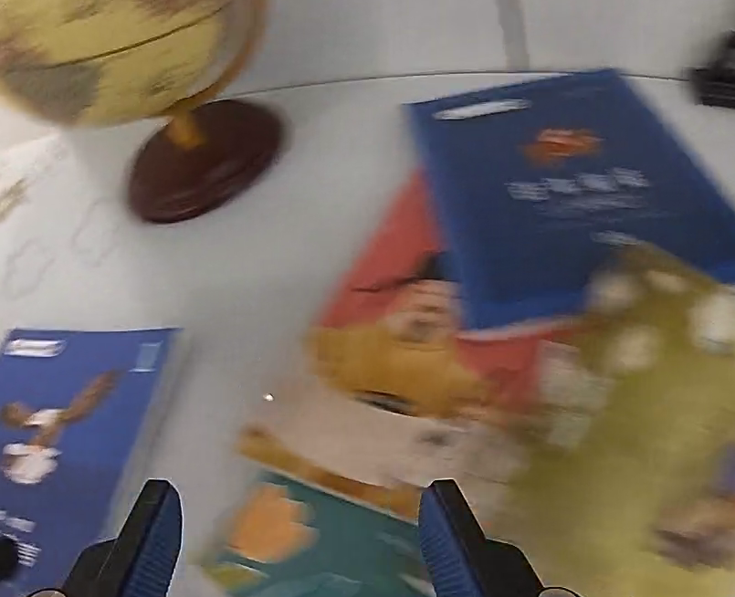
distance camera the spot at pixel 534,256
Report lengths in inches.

10.1

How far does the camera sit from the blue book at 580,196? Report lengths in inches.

11.1

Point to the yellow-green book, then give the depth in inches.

681,434, 6.8 inches

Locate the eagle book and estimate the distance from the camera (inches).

56,424, 11.4 inches

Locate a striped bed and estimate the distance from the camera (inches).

striped bed not found

